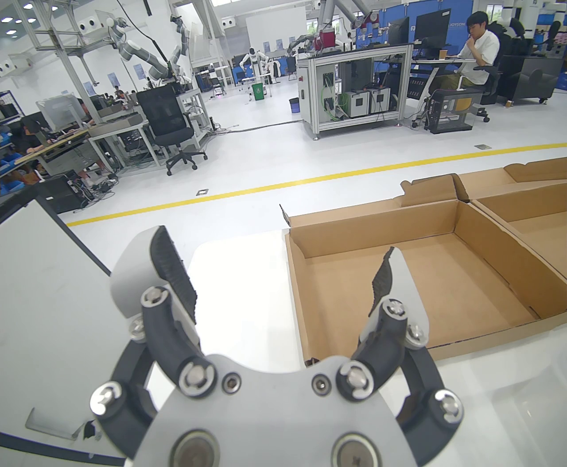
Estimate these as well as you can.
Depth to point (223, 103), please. 17.9ft from the camera.
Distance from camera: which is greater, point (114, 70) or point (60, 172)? The more distant is point (114, 70).
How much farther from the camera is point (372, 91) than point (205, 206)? Around 1.9ft, I think.
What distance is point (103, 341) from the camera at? It's roughly 1.5ft from the lens.
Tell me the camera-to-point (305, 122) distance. 11.8ft.
